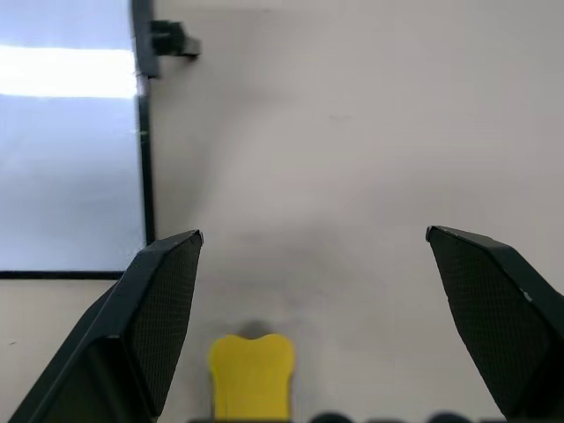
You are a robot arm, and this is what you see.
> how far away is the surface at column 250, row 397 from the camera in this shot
5.7 in
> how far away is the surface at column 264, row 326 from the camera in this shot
6.7 in
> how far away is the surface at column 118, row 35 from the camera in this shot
5.5 in
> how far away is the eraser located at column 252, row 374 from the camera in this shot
5.8 in
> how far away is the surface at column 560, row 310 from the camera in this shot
2.4 in
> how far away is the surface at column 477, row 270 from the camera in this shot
3.1 in
